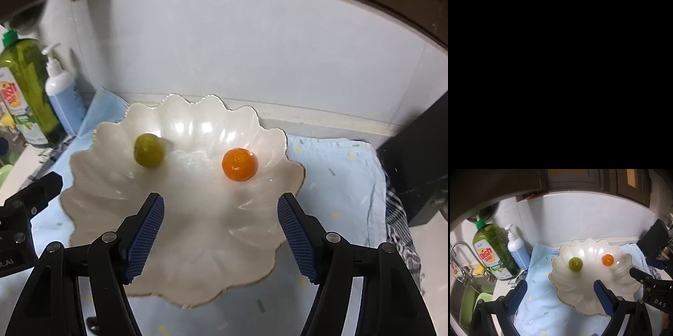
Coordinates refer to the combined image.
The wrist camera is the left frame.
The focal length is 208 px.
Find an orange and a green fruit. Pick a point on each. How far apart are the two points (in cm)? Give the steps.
Orange: at (238, 165), depth ≈ 26.1 cm
Green fruit: at (149, 150), depth ≈ 26.4 cm
Difference in the image plane ≈ 11.9 cm
Depth difference = 26.4 − 26.1 = 0.3 cm
Distance = √(difference in the image plane² + depth difference²) = √(11.9² + 0.3²) = 11.9 cm
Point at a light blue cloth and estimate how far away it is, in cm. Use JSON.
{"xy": [336, 186], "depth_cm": 26.9}
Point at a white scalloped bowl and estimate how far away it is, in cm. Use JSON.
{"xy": [183, 271], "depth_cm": 17.7}
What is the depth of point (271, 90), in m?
0.309
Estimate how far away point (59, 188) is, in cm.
11.5
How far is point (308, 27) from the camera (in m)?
0.229
